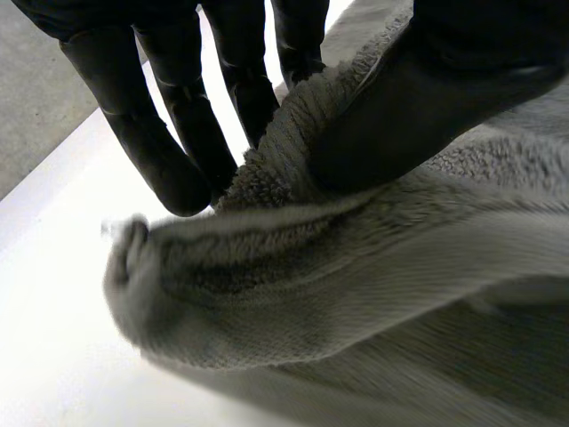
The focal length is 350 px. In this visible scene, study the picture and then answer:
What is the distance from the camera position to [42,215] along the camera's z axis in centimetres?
43.8

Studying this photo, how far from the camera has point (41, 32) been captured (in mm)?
505

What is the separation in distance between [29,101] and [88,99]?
0.082m

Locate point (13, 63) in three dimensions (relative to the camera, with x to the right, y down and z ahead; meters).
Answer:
(-0.385, -0.217, 0.490)

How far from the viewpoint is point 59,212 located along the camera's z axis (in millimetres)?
429

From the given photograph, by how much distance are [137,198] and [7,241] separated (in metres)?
0.202

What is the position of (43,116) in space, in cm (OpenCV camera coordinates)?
(-37.0, -15.2, 52.9)

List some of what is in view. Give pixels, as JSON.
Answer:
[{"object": "table", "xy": [53, 303]}]

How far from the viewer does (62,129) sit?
55.1cm

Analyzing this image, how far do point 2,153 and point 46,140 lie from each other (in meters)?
0.060

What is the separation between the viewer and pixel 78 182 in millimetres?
454

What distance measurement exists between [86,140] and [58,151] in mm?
59

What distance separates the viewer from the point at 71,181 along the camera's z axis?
0.463 metres

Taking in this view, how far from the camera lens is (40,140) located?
533 mm

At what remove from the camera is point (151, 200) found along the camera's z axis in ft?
1.200
